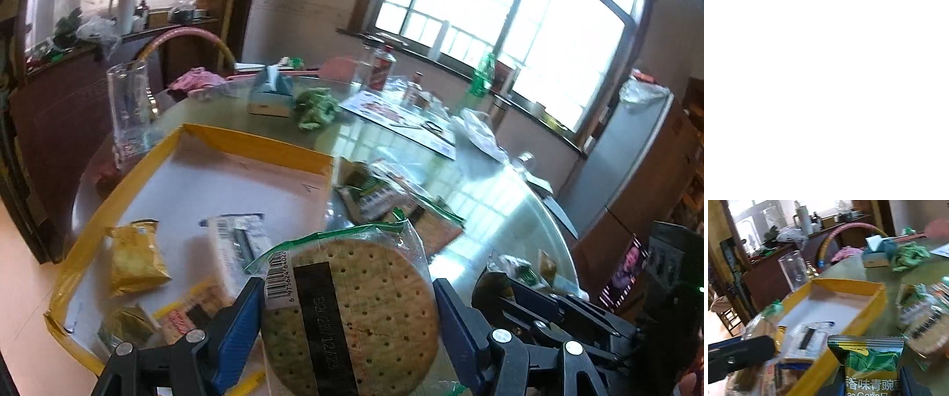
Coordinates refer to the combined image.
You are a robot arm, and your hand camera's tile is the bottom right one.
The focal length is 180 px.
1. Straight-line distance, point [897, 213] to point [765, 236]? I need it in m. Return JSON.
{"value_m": 1.41}
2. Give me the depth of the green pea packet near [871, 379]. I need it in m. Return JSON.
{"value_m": 0.10}
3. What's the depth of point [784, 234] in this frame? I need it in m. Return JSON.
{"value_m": 1.42}
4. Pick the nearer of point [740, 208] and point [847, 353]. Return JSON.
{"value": "point [847, 353]"}
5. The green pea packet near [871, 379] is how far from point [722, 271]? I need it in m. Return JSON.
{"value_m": 1.51}
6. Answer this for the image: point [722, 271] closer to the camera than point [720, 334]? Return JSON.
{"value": true}
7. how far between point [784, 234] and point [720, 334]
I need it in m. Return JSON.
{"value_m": 2.16}
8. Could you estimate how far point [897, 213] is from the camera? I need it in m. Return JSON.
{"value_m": 1.83}
